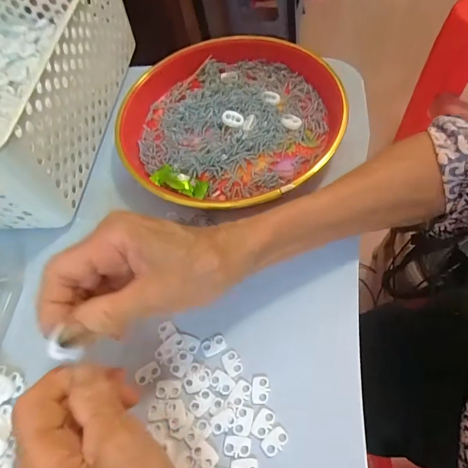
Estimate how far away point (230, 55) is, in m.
0.375
